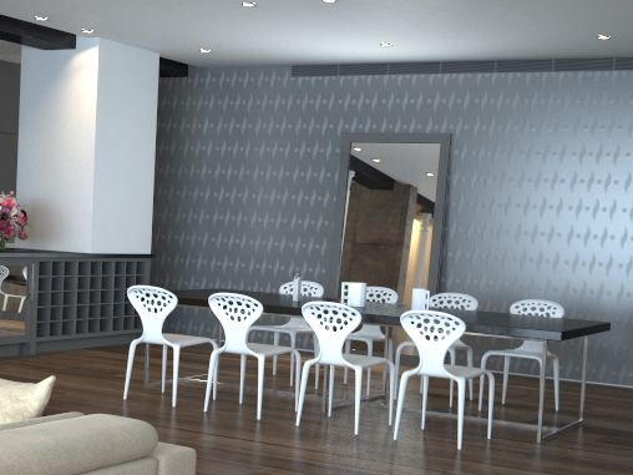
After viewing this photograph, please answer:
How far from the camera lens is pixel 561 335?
22.4 feet

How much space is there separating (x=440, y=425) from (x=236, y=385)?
1.95 m

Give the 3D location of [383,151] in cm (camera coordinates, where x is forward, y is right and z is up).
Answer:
(1117, 67, 86)

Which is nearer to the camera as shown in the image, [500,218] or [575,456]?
[575,456]

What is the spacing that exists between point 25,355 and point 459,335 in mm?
4919

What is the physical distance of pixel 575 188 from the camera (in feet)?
33.6

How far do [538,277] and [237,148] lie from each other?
3.66 metres

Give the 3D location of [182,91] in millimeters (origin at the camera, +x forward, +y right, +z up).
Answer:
(12448, -1488, 1618)

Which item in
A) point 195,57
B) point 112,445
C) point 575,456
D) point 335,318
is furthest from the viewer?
point 195,57

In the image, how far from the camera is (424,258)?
10.8 m

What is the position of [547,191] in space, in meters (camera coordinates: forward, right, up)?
(10.36, 2.17, 0.43)

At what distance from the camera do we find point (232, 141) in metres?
12.1

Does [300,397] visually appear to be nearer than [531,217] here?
Yes

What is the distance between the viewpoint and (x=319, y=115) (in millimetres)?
11579

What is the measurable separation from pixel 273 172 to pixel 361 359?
4881 mm

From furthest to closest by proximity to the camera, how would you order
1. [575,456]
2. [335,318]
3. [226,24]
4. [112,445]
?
1. [226,24]
2. [335,318]
3. [575,456]
4. [112,445]

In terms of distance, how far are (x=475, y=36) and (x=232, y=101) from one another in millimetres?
3478

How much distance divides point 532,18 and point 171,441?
14.3 ft

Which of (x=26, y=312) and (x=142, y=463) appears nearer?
(x=142, y=463)

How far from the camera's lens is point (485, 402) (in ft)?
28.3

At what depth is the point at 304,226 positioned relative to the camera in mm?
11647

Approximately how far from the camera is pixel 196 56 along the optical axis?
11.6 meters

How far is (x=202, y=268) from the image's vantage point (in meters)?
12.3
